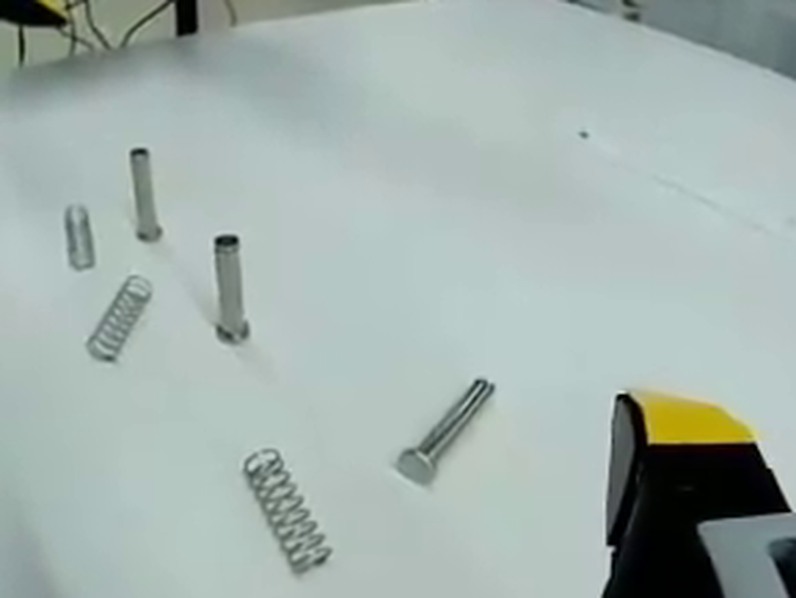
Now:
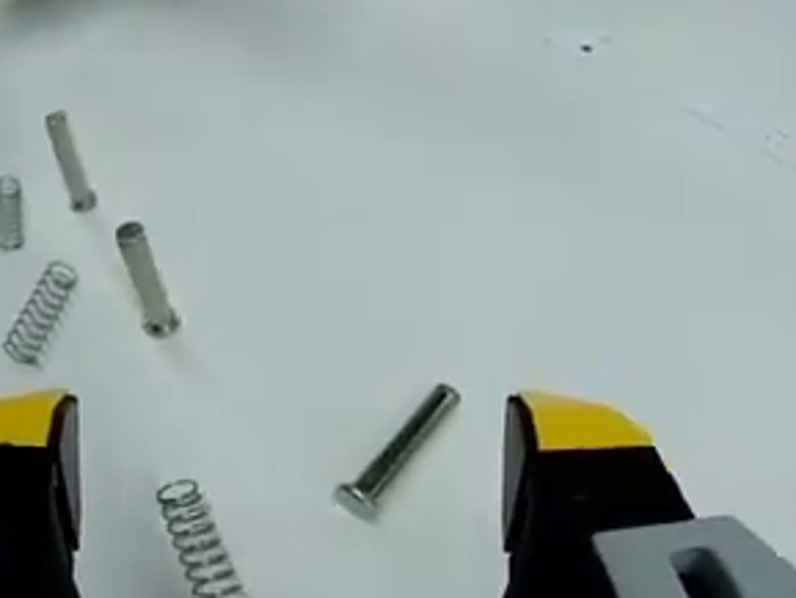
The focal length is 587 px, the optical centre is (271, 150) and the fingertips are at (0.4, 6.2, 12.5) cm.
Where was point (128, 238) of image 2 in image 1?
[224, 247]
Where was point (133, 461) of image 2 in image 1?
[217, 439]
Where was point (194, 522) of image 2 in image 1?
[277, 487]
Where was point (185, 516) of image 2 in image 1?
[270, 482]
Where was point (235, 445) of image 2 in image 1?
[307, 426]
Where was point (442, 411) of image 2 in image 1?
[481, 400]
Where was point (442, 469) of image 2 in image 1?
[482, 446]
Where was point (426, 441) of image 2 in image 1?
[467, 424]
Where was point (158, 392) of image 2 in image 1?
[234, 385]
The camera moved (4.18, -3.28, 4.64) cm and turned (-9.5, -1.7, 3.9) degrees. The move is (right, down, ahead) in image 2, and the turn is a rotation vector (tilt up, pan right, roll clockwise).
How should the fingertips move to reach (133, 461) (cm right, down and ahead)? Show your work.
Match in image 1: (217, 439)
Lens distortion: too large to triangulate
Estimated depth ≈ 19.1 cm
Right of the camera ≈ -5.1 cm
Down from the camera ≈ 11.5 cm
Offset = (right, down, depth) − fingertips = (-5.1, 11.5, 19.1) − (0.4, 6.2, 12.5) = (-5.5, 5.3, 6.6) cm
Between the fingers? no
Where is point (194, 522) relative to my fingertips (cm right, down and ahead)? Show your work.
Match in image 1: (277, 487)
Lens distortion: too large to triangulate
Estimated depth ≈ 17.1 cm
Right of the camera ≈ -2.6 cm
Down from the camera ≈ 12.8 cm
Offset = (right, down, depth) − fingertips = (-2.6, 12.8, 17.1) − (0.4, 6.2, 12.5) = (-3.0, 6.6, 4.6) cm
Between the fingers? no
